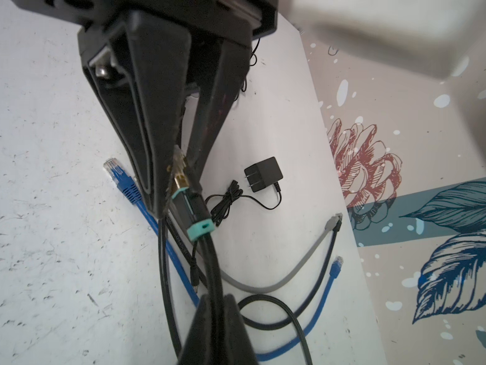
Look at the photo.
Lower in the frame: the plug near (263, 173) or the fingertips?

the fingertips

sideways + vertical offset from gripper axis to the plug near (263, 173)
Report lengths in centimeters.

right 6.7 centimeters and down 3.2 centimeters

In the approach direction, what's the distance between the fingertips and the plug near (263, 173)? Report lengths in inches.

8.1 inches

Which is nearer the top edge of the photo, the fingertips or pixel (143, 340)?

the fingertips

